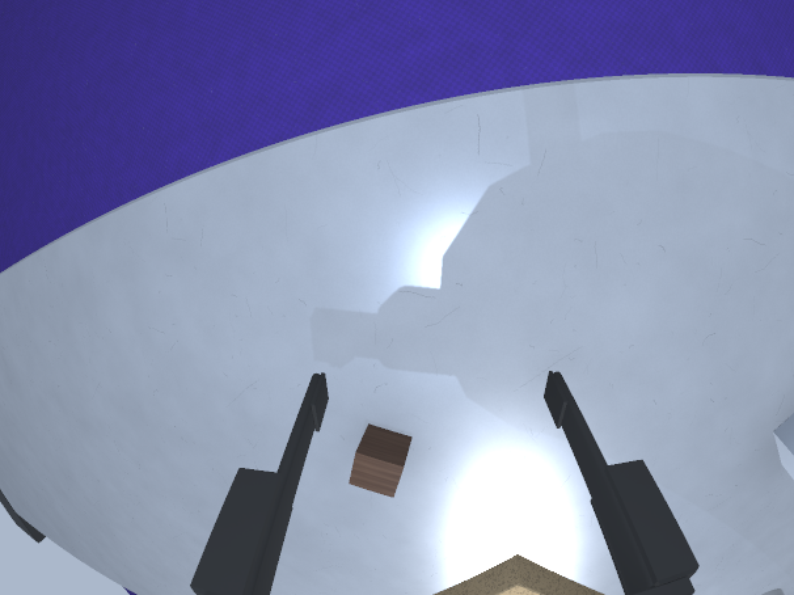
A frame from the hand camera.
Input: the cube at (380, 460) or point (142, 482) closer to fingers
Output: the cube at (380, 460)
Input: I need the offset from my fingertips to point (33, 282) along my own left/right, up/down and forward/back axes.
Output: left: 33.0 cm, up: 1.8 cm and forward: 7.0 cm
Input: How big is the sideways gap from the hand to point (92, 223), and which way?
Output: left: 21.5 cm
